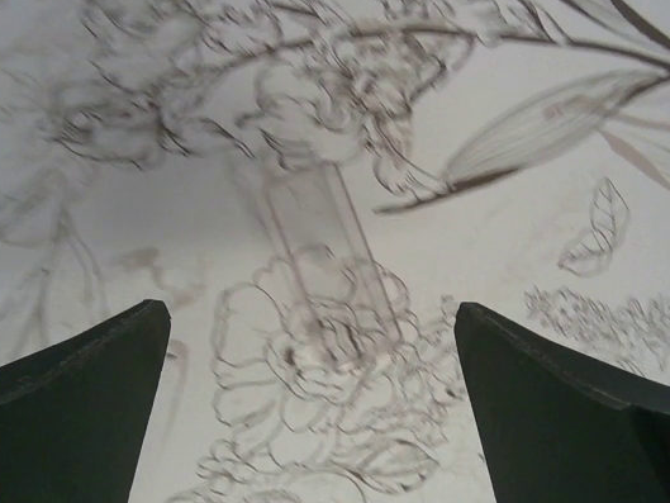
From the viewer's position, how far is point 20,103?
0.209m

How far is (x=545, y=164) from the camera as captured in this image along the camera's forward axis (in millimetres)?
294

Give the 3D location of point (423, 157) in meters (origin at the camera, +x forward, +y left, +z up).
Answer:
(0.269, -0.048, 0.050)

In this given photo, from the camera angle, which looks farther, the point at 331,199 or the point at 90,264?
the point at 331,199

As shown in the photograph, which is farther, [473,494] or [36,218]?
[473,494]

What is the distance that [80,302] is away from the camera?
211 mm

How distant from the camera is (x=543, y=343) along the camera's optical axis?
0.107 metres

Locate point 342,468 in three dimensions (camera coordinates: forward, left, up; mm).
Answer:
(244, -4, -107)

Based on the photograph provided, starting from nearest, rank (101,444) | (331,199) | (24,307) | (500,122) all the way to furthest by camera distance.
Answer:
(101,444), (24,307), (331,199), (500,122)

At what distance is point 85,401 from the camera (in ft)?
0.314

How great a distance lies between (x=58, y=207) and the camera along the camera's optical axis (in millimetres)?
211

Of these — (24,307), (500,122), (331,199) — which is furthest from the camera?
(500,122)

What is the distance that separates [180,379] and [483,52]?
240 millimetres

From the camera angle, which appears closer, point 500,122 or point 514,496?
point 514,496

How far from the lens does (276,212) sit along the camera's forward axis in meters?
0.241

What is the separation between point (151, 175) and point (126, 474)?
0.143m

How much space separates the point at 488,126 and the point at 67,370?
0.834 ft

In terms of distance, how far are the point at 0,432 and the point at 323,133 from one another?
0.675 feet

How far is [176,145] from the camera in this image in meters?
0.228

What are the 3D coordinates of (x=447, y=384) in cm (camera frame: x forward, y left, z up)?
(26.5, -6.0, -7.1)

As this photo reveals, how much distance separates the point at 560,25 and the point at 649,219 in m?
0.132

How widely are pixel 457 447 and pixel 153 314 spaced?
0.194m

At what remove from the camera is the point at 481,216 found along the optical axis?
0.912 ft
